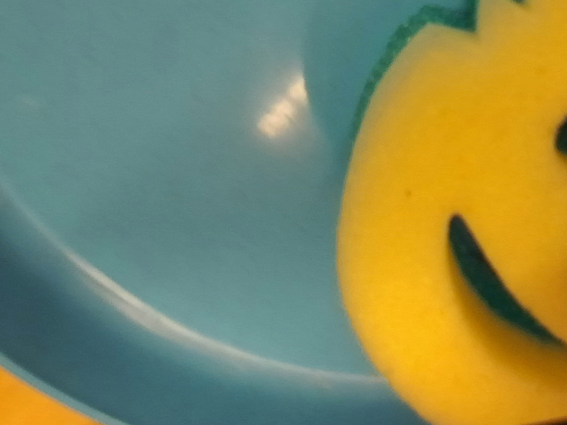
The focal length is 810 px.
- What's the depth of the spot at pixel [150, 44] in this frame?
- 6.5 inches
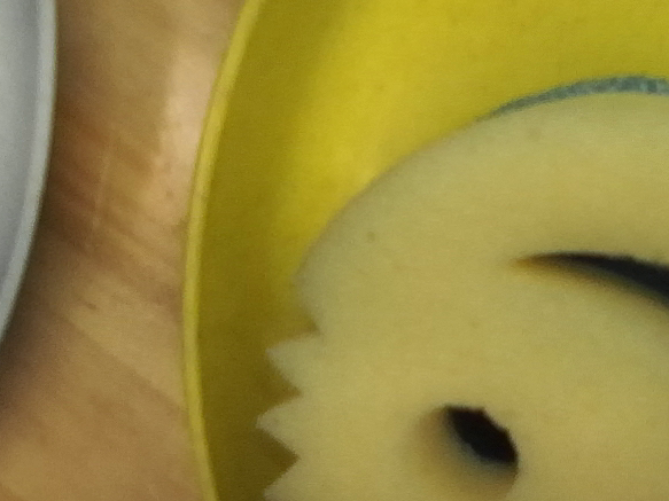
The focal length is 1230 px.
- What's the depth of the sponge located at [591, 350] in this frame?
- 6.0 inches
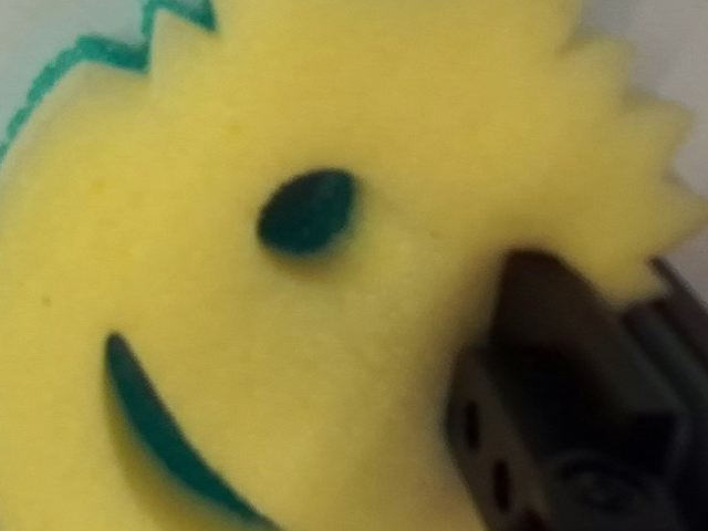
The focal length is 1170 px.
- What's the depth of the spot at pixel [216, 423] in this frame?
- 5.9 inches
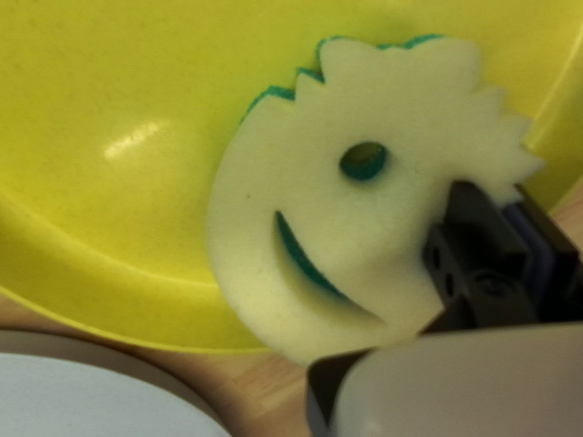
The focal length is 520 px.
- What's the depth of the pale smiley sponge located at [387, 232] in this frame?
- 6.1 inches
